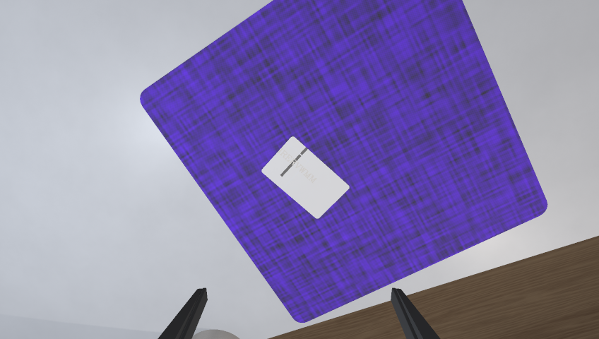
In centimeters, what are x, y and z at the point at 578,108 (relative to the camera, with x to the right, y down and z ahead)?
(28.0, -6.1, 30.5)

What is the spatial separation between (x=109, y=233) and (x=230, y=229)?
14.9 centimetres

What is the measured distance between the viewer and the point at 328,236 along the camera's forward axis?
35.6 cm

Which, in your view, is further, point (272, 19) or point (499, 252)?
point (499, 252)

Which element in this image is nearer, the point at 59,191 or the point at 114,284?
the point at 59,191

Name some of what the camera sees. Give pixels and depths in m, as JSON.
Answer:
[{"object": "card", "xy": [305, 178], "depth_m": 0.337}]

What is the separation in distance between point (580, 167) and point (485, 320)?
3.499 feet

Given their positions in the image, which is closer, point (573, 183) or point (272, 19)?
point (272, 19)

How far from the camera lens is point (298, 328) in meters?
0.394

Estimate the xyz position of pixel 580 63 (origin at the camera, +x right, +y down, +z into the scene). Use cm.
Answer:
(27.1, -10.2, 29.3)

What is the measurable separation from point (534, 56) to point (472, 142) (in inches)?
3.79

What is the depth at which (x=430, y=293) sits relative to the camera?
1.111 m

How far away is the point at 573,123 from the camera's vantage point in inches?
12.15

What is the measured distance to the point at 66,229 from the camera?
37.1 centimetres

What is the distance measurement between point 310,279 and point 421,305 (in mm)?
947

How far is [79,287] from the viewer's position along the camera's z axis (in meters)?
0.393

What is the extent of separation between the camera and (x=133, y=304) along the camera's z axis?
396 mm

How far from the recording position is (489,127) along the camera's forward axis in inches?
12.33
